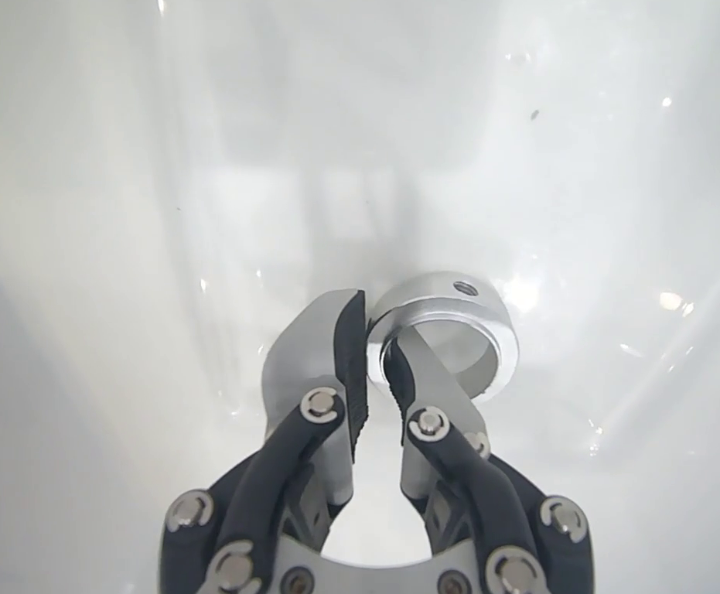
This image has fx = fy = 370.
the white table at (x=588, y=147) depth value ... 10cm
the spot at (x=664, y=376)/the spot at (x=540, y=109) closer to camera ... the spot at (x=540, y=109)
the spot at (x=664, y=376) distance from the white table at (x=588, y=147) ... 10cm
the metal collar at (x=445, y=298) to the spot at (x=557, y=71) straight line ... 6cm
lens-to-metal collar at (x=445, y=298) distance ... 11cm
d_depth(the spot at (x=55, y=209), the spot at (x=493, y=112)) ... 2cm
